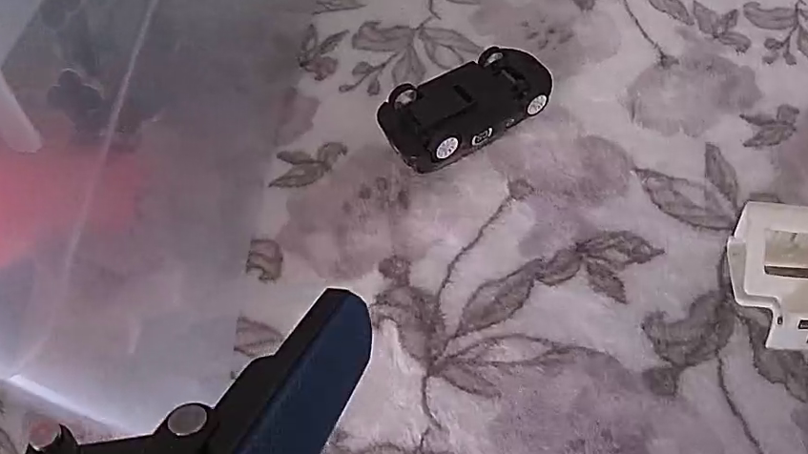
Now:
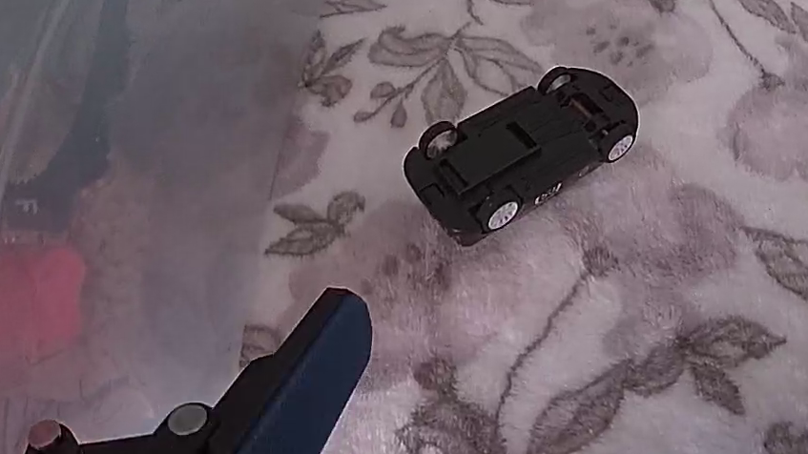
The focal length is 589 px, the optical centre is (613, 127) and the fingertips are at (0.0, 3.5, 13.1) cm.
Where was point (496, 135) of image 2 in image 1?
[445, 94]
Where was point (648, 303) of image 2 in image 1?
[555, 219]
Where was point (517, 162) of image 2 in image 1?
[459, 111]
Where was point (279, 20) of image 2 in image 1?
[280, 16]
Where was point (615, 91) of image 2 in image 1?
[537, 65]
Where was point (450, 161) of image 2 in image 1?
[411, 110]
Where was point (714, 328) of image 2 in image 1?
[606, 239]
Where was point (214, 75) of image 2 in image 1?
[228, 58]
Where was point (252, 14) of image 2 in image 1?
[259, 12]
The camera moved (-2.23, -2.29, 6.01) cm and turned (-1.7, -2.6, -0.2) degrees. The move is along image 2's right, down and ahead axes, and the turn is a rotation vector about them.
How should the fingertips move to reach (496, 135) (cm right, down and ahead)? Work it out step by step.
Same point in image 1: (445, 94)
Lens distortion: small
Without the rotation = (445, 94) rotated by (1.7, 2.6, 0.2) degrees = (473, 76)
Disparity in y = 76 - 135 = -59 px
Pixels from centre = 76 - 127 = -51 px
Depth = (focal length * move down - pixels from centre * move ahead) / disparity = (589 * (-2.29) - (-51) * 6.01) / (-59) = (-1348.81 - (-306.51)) / (-59) = -1042.3 / (-59) = 17.7 cm
Right of the camera = (x - centre x) * depth / focal length = (496 - 613) * 17.7 / 589 = -3.5 cm
Down from the camera = (y - centre y) * depth / focal length = (135 - 127) * 17.7 / 589 = 0.2 cm
Offset = (right, down, depth) - fingertips = (-3.5, 0.2, 17.7) - (0.0, 3.5, 13.1) = (-3.5, -3.3, 4.6) cm
If I closed now, would that point be between the fingertips? no
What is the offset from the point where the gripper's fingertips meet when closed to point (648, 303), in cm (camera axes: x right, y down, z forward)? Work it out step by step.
Same point in image 1: (555, 219)
Lens distortion: small
Without the rotation = (555, 219) rotated by (1.7, 2.6, 0.2) degrees = (582, 201)
Disparity in y = 201 - 303 = -102 px
Pixels from centre = 201 - 127 = 74 px
Depth = (focal length * move down - pixels from centre * move ahead) / disparity = (589 * (-2.29) - 74 * 6.01) / (-102) = (-1348.81 - 444.74) / (-102) = -1793.55 / (-102) = 17.6 cm
Right of the camera ~ 1.1 cm
Down from the camera ~ 5.4 cm
Offset = (right, down, depth) - fingertips = (1.1, 5.4, 17.6) - (0.0, 3.5, 13.1) = (1.1, 1.9, 4.5) cm
If I closed now, would that point be between the fingertips? no
